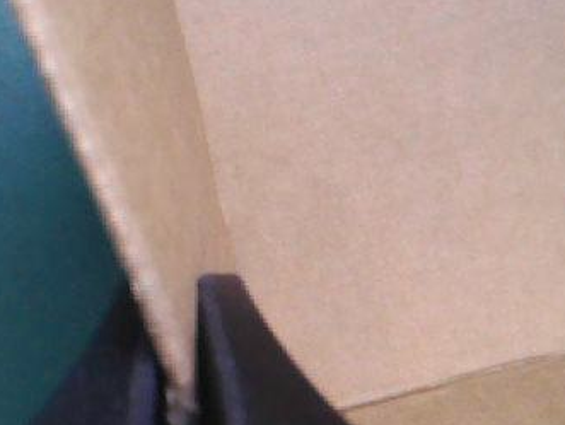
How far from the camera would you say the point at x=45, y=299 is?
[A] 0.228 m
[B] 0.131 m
A
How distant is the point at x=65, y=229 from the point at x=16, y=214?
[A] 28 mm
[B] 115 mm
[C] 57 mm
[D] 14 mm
D
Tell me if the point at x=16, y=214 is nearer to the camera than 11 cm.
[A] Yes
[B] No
B
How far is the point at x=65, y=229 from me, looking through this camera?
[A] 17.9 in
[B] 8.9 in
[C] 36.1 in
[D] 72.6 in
B
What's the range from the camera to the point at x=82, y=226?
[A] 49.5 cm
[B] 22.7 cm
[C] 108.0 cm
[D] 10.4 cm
B
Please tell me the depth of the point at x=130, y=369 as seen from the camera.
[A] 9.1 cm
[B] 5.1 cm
A
